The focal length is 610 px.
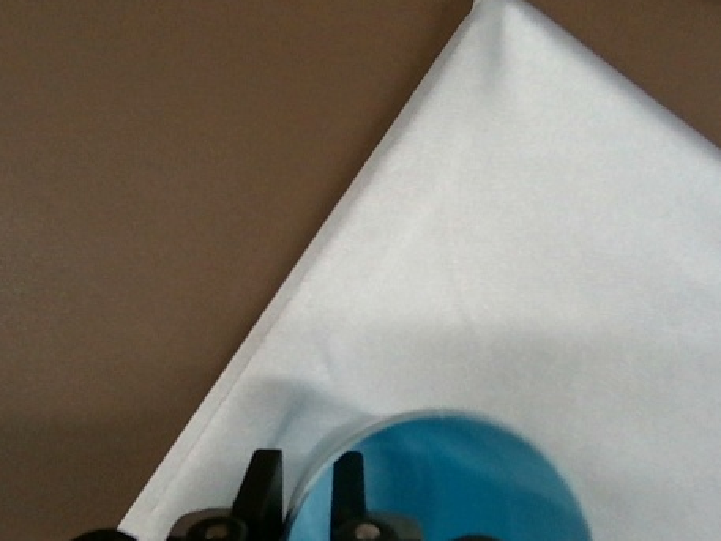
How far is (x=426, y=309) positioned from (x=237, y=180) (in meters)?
0.085

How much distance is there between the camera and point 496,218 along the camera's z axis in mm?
238

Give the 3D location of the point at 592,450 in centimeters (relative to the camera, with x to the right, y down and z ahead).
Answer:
(9.0, 7.0, 23.8)

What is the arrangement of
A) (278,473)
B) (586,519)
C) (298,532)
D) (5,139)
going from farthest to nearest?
(586,519), (5,139), (298,532), (278,473)

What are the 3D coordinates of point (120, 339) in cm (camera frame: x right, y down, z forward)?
(-8.3, 2.4, 21.0)

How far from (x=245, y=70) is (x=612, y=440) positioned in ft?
0.657

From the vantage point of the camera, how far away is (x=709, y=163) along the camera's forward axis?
10.20 inches

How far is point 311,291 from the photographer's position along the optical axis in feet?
0.729

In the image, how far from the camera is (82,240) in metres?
0.211

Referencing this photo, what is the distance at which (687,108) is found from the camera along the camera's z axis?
262mm

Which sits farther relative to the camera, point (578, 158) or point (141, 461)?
point (578, 158)

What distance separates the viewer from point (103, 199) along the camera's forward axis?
0.213 metres

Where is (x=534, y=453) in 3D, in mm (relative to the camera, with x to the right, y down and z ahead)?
(56, 59, 197)

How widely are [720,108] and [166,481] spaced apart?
270 millimetres

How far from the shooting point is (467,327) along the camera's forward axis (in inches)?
9.14

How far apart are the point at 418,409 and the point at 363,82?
12.5 centimetres

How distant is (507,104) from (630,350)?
0.358ft

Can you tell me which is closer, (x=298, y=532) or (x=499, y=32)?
(x=298, y=532)

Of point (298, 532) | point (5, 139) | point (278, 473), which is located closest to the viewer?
point (278, 473)

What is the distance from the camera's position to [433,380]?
0.228 meters

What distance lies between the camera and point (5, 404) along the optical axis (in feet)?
0.659
